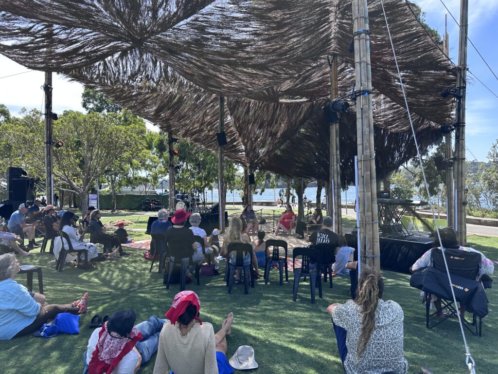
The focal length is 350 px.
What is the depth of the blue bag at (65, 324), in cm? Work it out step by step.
Endpoints: (53, 323), (79, 323)
Actual size ≈ 27.1 cm
Size in the image = 79 - 53 = 26 px
Depth = focal length · actual size / size in the image = 350 · 27.1 / 26 = 364.8 cm
